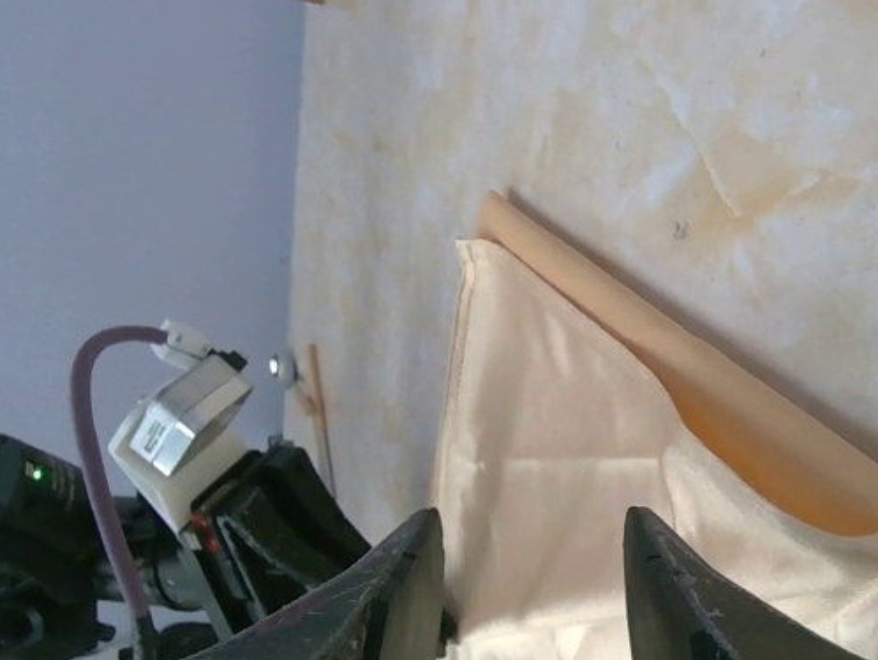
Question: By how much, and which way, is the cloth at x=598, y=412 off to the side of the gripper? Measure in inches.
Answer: Right by 0.8 inches

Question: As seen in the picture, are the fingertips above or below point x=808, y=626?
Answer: Above

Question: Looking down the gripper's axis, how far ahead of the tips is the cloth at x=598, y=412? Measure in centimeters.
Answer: About 8.6 centimeters

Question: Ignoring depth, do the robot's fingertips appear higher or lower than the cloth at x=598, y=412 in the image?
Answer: Lower

